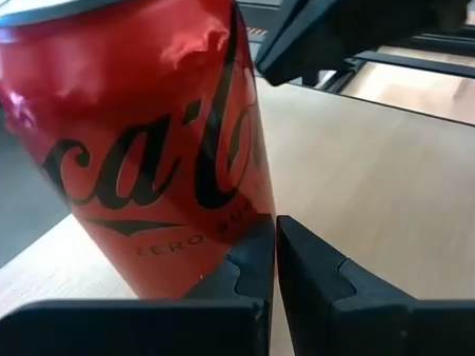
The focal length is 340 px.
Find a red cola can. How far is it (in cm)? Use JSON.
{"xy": [117, 70], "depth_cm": 6.5}
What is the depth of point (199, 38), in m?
0.070
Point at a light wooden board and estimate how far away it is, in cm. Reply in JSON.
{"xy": [398, 180], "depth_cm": 17.3}
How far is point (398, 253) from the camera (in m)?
0.144
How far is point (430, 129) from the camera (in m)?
0.200
